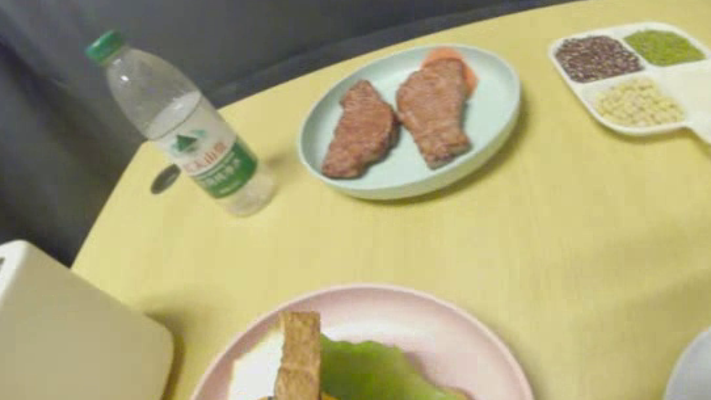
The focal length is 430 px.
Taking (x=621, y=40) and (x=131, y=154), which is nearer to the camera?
(x=621, y=40)

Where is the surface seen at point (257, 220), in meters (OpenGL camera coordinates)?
(-0.090, -0.022, -0.389)

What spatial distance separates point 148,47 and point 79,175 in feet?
1.04

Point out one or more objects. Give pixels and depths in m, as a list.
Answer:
- bread slice [298, 387]: 0.123 m
- pink plate [486, 354]: 0.199 m

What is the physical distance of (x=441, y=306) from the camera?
219mm

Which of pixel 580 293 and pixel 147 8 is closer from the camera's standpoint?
pixel 580 293

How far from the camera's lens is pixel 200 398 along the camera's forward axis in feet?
0.78

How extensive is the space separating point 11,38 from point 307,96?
633 millimetres

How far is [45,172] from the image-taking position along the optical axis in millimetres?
652

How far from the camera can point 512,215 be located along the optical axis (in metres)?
0.28

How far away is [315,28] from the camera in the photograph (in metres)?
0.61

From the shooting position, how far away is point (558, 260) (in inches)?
9.52

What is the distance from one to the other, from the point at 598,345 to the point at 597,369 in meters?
0.01

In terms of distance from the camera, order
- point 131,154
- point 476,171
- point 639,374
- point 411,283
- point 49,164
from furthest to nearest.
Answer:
point 131,154 → point 49,164 → point 476,171 → point 411,283 → point 639,374

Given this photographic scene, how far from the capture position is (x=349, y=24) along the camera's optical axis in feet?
1.99

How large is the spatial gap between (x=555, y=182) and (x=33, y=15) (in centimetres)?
85.4

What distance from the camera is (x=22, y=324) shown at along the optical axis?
193mm

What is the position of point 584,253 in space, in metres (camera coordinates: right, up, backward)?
(0.142, -0.034, -0.236)
